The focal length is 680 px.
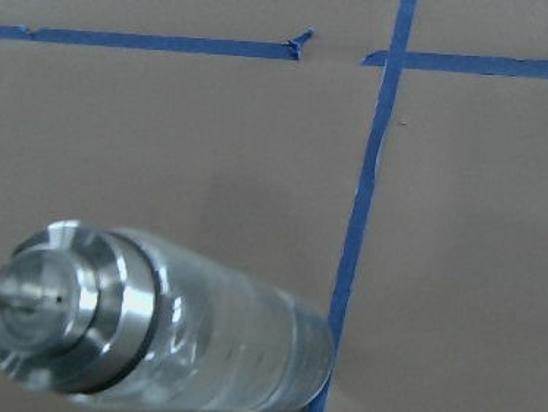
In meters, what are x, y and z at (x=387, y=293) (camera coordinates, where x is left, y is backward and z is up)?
(-0.058, -0.342, -0.045)

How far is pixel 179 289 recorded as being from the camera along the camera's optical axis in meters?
0.23

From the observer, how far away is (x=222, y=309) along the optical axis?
0.811 ft

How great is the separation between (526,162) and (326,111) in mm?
115

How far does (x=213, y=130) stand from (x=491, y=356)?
0.675 ft

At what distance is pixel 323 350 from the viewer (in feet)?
1.09

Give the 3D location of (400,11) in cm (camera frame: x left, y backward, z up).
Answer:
(-7.2, -38.3, 11.1)

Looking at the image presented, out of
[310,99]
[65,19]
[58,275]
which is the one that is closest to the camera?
[58,275]

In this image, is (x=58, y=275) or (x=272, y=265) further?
(x=272, y=265)

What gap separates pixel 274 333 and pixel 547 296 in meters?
0.13

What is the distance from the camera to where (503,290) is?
0.32 meters

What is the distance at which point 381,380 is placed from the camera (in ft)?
1.09

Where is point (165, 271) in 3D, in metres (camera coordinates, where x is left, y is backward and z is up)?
(0.035, -0.225, -0.021)

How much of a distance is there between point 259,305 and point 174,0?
0.25 meters

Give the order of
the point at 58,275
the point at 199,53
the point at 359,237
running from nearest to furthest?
the point at 58,275 < the point at 359,237 < the point at 199,53

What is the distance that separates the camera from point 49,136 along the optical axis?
1.504ft

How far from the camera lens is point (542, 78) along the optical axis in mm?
340

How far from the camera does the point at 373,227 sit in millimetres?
354

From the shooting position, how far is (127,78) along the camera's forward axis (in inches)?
17.62

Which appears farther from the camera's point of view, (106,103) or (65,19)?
(65,19)

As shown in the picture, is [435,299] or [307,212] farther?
[307,212]

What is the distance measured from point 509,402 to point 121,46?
0.32m

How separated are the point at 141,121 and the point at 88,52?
0.233 ft
